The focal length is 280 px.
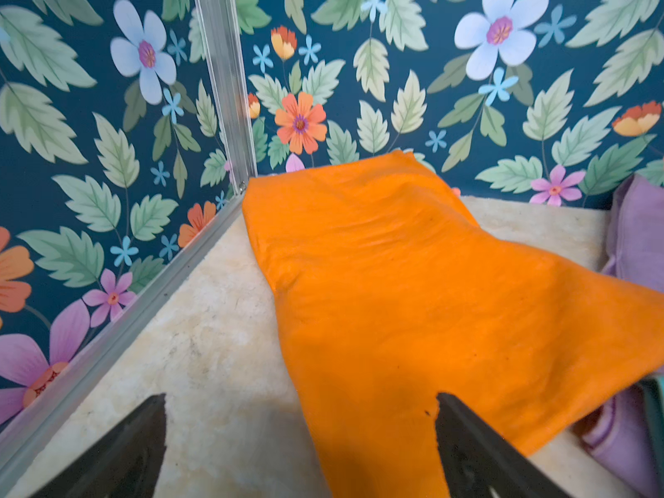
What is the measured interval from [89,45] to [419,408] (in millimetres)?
375

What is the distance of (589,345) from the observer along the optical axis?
18.0 cm

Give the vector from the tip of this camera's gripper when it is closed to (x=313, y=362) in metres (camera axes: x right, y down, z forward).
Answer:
(-0.006, 0.023, 0.097)

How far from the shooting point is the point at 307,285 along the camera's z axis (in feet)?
0.790

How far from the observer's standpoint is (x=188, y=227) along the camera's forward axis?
37.5 cm

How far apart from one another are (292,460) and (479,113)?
15.97 inches

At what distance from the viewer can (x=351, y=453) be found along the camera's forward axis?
15.5 cm

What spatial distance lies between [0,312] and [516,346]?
1.243 feet

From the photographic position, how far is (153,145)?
1.002 ft

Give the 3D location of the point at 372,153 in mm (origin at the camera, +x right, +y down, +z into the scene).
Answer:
(59, -134, 424)

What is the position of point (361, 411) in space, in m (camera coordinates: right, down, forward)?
(0.017, 0.091, 0.168)

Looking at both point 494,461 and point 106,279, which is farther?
point 106,279

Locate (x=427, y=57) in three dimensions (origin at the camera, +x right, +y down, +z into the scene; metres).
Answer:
(0.114, -0.218, 0.347)

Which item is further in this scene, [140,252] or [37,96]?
[140,252]

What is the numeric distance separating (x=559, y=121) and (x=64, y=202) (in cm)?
53.8

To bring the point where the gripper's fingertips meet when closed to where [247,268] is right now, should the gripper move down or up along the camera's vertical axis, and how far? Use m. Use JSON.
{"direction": "up", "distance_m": 0.029}

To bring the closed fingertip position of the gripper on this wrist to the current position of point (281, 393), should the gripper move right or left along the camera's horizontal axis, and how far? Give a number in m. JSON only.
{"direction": "left", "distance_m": 0.030}

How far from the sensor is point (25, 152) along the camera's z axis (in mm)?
197

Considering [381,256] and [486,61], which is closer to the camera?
[381,256]

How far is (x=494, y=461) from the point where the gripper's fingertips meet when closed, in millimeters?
53

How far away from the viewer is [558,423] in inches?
6.36

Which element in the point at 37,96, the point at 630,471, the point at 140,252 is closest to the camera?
the point at 630,471

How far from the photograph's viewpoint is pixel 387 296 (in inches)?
8.94

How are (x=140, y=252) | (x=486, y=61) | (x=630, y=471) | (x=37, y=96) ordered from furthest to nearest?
(x=486, y=61) → (x=140, y=252) → (x=37, y=96) → (x=630, y=471)

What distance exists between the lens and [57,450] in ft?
0.572

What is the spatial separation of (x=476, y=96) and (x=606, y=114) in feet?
0.463

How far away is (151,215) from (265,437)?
0.267 metres
